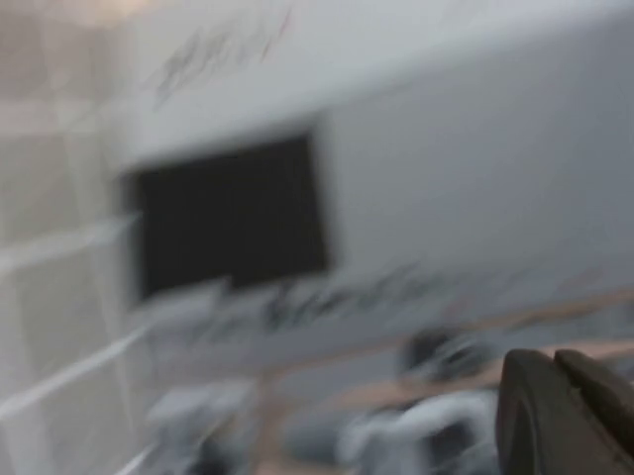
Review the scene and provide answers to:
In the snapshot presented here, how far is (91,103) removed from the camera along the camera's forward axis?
0.803ft

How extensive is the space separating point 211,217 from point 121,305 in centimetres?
7.0

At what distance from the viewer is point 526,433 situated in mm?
94

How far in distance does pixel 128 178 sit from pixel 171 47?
0.079m

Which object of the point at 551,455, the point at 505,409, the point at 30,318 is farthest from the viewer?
the point at 30,318

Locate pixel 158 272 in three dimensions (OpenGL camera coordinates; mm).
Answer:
(-67, -12, -260)

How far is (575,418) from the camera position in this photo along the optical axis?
85mm

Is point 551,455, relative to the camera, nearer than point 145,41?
Yes

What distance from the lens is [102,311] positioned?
0.231m

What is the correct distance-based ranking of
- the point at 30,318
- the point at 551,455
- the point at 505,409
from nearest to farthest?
the point at 551,455 → the point at 505,409 → the point at 30,318

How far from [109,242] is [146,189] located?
0.110ft

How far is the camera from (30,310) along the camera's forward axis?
0.203m

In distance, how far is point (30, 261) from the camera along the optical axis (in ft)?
0.677

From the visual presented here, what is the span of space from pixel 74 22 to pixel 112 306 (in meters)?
0.116

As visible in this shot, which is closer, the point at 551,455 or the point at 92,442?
the point at 551,455

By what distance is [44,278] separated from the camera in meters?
0.210

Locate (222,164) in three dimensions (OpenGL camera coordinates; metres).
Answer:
(-0.045, 0.040, -0.294)

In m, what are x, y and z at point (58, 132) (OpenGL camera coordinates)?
(-0.096, 0.043, -0.227)

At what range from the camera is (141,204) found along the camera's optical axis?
25.9 cm

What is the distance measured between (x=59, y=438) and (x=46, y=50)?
0.142 meters

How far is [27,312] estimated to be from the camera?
20.2 cm

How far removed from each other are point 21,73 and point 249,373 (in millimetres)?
168

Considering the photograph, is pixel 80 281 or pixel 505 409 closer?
pixel 505 409
